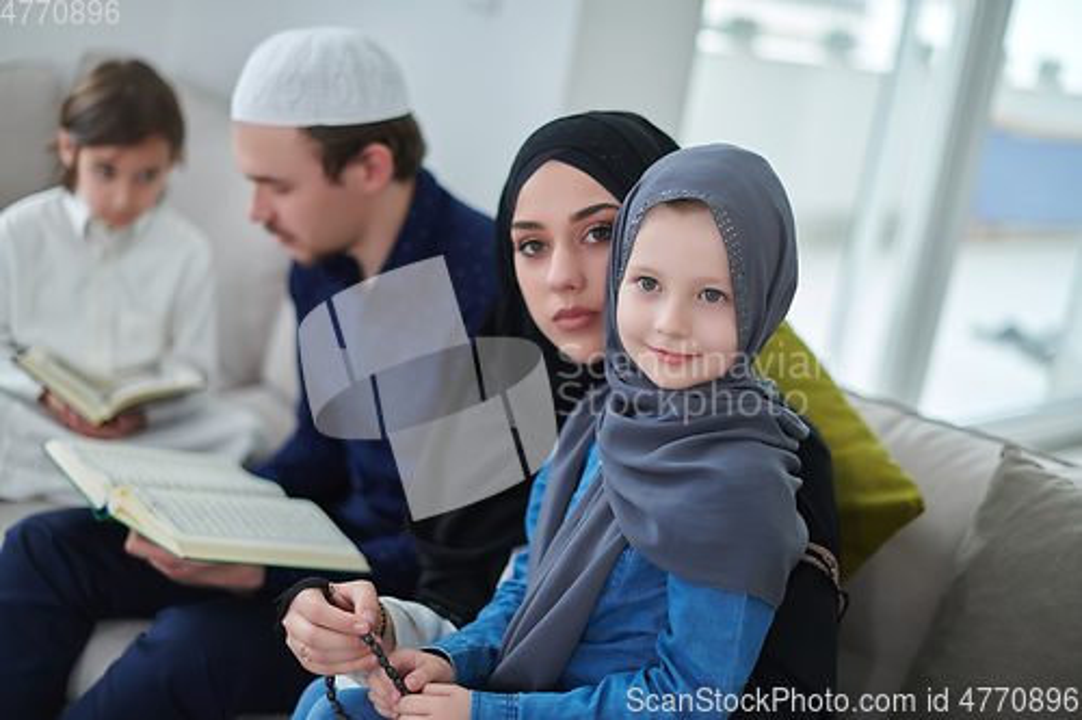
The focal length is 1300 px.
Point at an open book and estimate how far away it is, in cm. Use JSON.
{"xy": [206, 504], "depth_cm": 132.2}
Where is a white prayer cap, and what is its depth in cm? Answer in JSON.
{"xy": [319, 81], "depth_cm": 141.9}
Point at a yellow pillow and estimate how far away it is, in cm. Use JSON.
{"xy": [849, 448], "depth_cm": 124.1}
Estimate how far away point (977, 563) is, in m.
1.20
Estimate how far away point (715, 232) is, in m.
1.01
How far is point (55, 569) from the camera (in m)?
1.37
